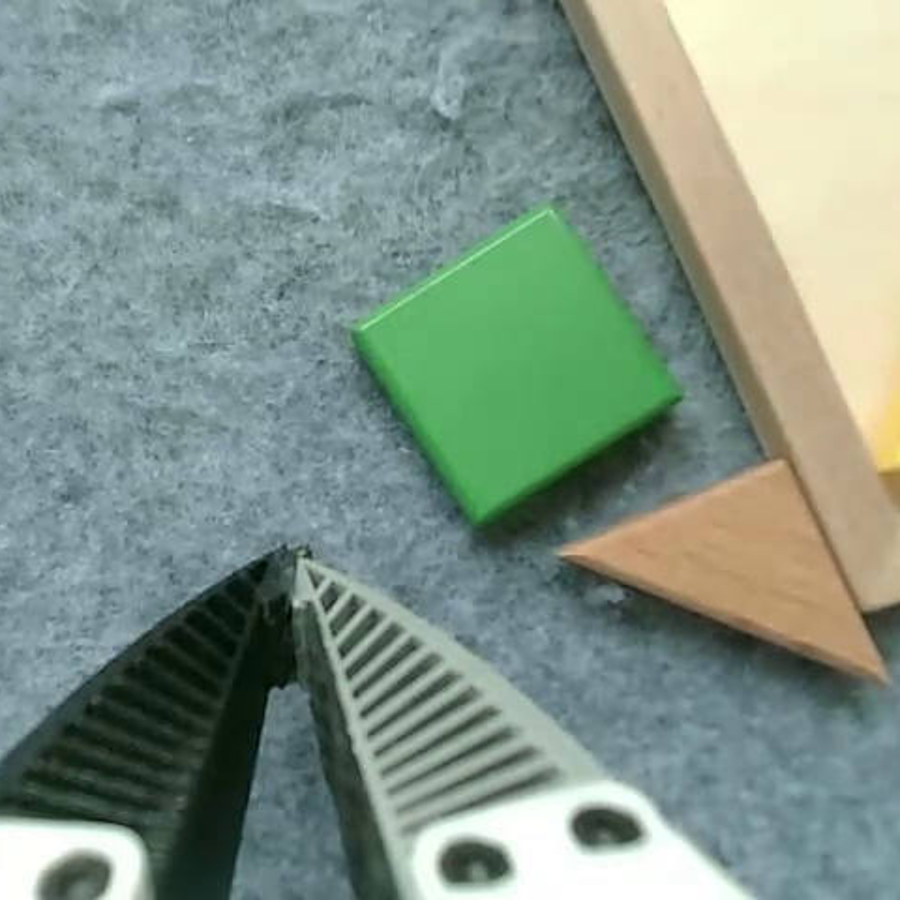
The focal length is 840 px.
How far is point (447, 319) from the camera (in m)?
0.124
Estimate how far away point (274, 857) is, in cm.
13.2
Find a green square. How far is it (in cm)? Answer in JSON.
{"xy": [514, 364], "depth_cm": 12.2}
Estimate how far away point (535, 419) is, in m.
0.121
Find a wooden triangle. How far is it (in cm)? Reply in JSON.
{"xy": [739, 554], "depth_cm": 11.7}
